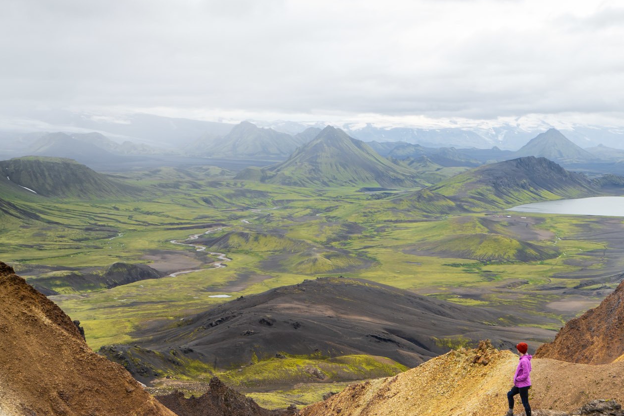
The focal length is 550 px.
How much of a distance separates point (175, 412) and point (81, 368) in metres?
21.3

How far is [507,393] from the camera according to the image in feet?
98.8

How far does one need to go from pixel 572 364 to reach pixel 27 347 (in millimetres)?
43076

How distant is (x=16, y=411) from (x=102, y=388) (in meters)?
8.78

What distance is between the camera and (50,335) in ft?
169

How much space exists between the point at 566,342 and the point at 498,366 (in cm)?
3068

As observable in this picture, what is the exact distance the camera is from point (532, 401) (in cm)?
3090

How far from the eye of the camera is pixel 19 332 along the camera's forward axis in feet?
163

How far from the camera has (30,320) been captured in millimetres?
51137

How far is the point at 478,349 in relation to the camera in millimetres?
39333

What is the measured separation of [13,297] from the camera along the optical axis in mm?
51985

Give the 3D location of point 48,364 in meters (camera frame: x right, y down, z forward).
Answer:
(-21.81, 13.38, 49.12)

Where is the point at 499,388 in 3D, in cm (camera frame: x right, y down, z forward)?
(1155, 1111, 3198)

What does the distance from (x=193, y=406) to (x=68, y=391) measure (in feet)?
82.7

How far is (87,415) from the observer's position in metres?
48.1

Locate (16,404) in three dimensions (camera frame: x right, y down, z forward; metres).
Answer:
(-21.67, 14.81, 43.56)

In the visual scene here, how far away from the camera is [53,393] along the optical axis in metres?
47.3
